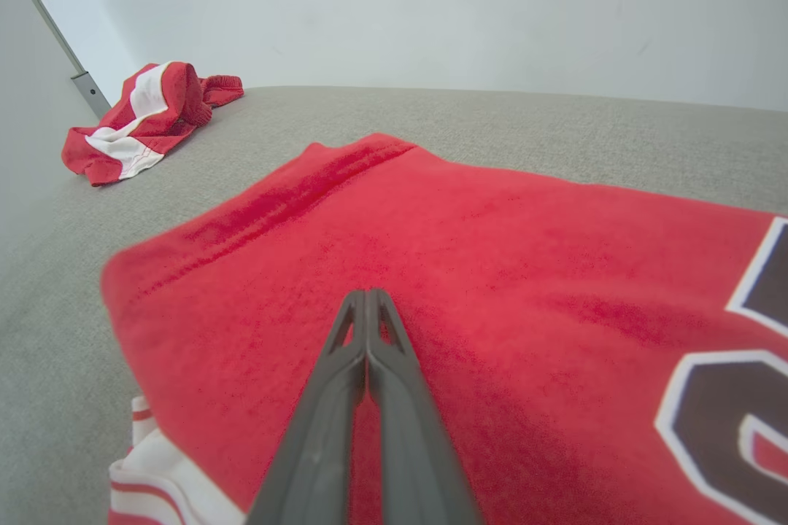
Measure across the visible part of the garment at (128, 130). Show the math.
True size ≈ 16.1 cm
Edges: (76, 172), (197, 77)
Size in pixels = √((197 - 76)² + (172 - 77)²) = 154 px
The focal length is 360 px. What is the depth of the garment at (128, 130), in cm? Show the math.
Depth = focal length × true size / size in pixels = 360 × 16.1 / 154 = 37.6 cm
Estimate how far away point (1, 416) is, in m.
0.18
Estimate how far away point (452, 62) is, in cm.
48.7
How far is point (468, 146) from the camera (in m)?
0.23
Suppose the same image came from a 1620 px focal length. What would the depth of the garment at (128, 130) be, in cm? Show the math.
Depth = focal length × true size / size in pixels = 1620 × 16.1 / 154 = 169.4 cm
